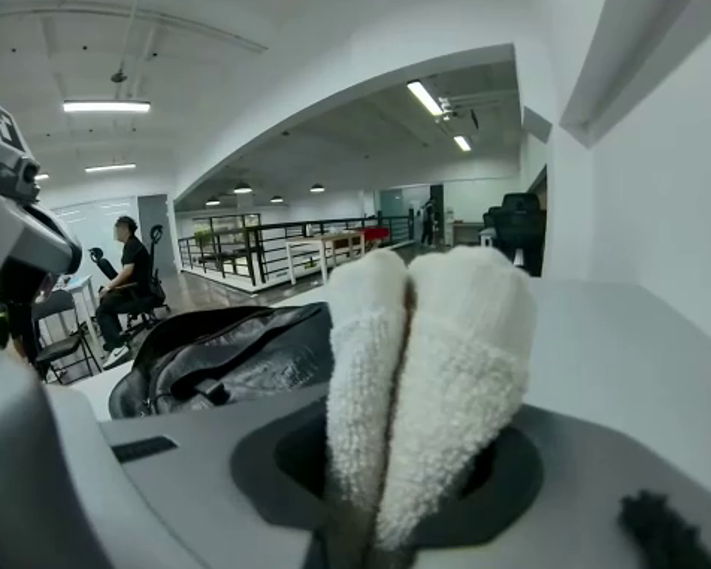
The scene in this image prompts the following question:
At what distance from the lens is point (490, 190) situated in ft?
14.821

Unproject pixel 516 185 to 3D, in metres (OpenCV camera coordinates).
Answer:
(3.728, -2.324, 4.149)

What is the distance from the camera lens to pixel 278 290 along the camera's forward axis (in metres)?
3.583

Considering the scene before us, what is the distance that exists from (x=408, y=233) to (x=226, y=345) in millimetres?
5329

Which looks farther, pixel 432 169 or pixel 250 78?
pixel 432 169

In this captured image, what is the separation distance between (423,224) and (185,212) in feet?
19.922

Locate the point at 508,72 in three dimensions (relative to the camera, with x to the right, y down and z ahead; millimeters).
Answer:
(2090, -3084, 1956)

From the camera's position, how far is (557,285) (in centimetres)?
47.3

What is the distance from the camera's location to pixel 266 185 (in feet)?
16.996

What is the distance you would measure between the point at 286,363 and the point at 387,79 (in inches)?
84.19

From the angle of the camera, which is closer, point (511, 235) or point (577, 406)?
point (577, 406)

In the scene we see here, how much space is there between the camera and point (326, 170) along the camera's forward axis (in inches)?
195.38

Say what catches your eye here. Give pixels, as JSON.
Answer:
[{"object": "cloth", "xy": [426, 365]}, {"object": "person", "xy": [133, 269]}]

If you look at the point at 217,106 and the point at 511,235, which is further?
the point at 217,106

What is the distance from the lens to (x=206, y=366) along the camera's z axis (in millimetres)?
199

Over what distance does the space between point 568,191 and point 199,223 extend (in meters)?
6.948

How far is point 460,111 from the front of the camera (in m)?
2.915

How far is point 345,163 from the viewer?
4.904m
